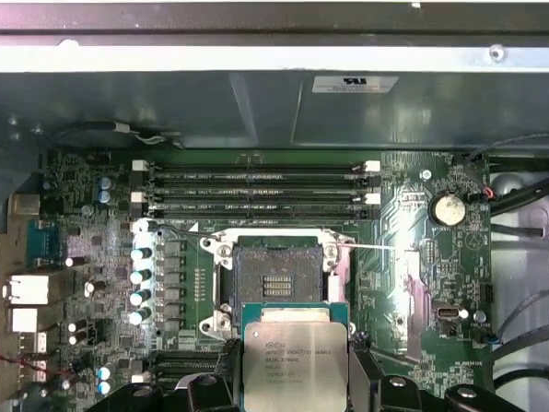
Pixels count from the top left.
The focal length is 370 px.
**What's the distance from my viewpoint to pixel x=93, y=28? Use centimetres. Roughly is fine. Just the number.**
10

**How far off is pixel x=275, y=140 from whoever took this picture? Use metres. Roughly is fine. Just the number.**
0.23

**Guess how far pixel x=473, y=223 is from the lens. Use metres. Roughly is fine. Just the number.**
0.24

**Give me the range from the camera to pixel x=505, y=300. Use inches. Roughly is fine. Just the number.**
10

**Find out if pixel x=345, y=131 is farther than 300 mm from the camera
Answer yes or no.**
no

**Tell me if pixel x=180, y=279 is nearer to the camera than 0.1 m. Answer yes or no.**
no

